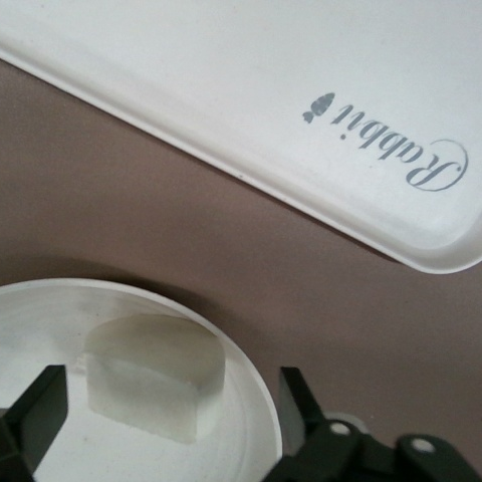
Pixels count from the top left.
Prompt: In a 1x2 grid whose cells are indexed by increasing x, which cell contains the pale bun, column 1 or column 0?
Response: column 0

Prompt: If only the left half of the picture were kept, would the pale bun be cropped out?
Response: no

